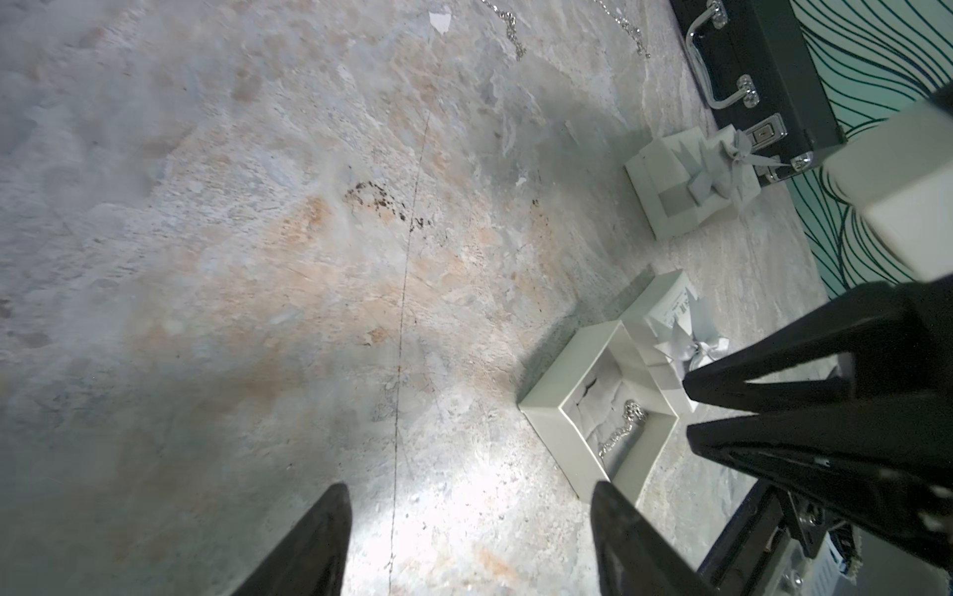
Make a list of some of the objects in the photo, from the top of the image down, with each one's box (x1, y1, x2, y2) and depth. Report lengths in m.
- black case: [670, 0, 846, 184]; 0.365 m
- white gift box: [625, 125, 760, 240]; 0.275 m
- white gift box: [620, 270, 698, 414]; 0.229 m
- white gift box: [519, 321, 678, 504]; 0.211 m
- silver chain: [598, 400, 647, 460]; 0.237 m

